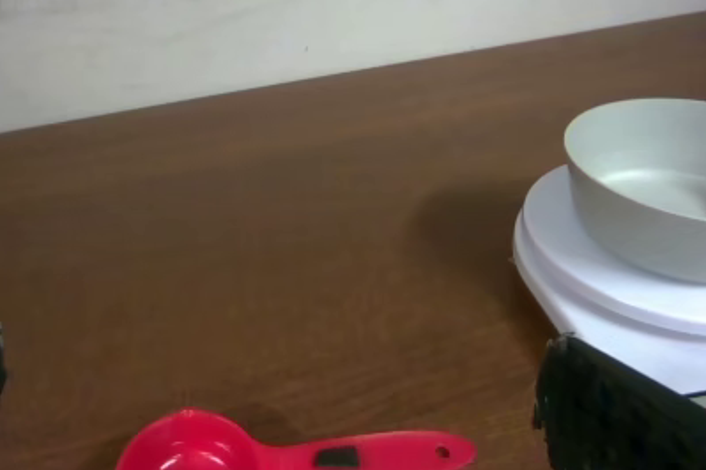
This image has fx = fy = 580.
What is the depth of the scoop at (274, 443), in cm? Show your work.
Real size ≈ 14.8 cm
Opposite edges: (130, 443), (469, 443)
Apparent size = 469 - 130 = 339 px
Depth = focal length · real size / apparent size = 580 · 14.8 / 339 = 25.3 cm
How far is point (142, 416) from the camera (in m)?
0.29
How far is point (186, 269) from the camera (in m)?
0.38
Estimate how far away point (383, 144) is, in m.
0.50
